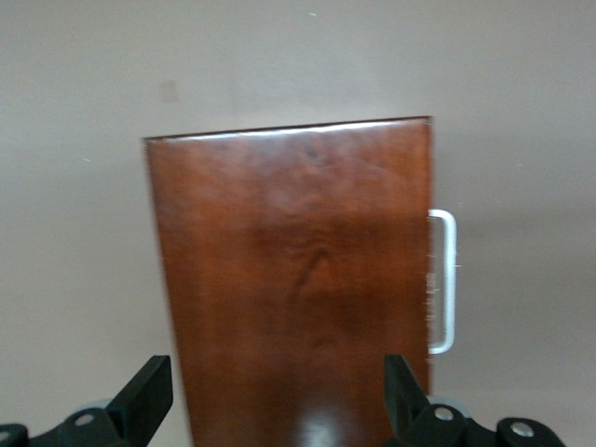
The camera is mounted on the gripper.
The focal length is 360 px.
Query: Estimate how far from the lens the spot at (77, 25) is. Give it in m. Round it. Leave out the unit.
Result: 0.51
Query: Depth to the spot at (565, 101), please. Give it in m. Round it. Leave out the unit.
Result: 0.49
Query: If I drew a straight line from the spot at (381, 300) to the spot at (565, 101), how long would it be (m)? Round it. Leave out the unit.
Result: 0.40
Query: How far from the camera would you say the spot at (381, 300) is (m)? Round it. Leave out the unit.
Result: 0.34
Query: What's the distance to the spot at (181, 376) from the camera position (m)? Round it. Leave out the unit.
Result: 0.37
